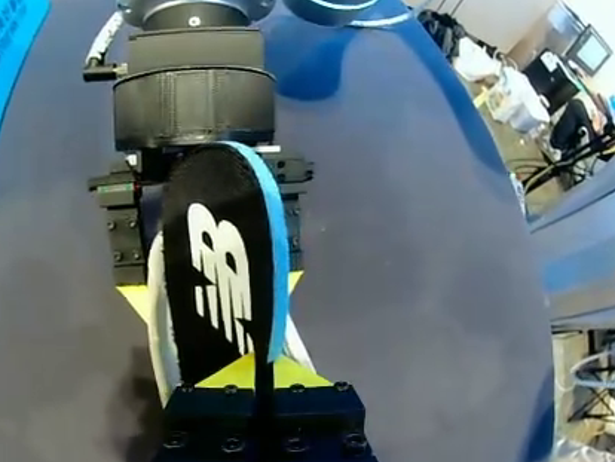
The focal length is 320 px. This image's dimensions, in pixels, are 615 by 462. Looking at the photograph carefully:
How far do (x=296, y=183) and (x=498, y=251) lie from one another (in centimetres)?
28.5

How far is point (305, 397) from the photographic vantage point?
0.083 m

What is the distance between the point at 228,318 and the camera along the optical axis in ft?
0.354

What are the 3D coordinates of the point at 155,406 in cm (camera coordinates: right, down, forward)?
(-11.0, 13.3, 19.0)

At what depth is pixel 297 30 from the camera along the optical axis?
359 millimetres

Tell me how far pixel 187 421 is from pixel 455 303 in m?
0.286

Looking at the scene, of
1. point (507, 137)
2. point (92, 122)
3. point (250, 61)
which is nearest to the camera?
point (250, 61)

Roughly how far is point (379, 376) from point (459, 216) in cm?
19.4

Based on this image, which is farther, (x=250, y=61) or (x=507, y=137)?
(x=507, y=137)

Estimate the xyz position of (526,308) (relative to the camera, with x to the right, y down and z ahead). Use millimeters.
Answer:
(281, 94, 319)

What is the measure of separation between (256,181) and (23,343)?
0.838 feet

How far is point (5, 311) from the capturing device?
0.168 meters

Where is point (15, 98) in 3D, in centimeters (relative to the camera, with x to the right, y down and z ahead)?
(-33.7, -16.2, 22.4)

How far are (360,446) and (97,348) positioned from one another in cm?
21.7

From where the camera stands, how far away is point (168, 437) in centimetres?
6.4

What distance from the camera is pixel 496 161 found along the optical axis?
1.255ft

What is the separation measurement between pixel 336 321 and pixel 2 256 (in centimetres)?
30.7

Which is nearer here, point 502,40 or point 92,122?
point 92,122

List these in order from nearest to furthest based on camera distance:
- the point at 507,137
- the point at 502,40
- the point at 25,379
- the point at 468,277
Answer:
the point at 25,379, the point at 468,277, the point at 507,137, the point at 502,40

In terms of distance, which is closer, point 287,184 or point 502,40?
point 287,184

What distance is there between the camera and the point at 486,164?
1.220 ft

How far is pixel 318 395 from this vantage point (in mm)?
84

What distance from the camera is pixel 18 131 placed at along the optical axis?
0.216 metres
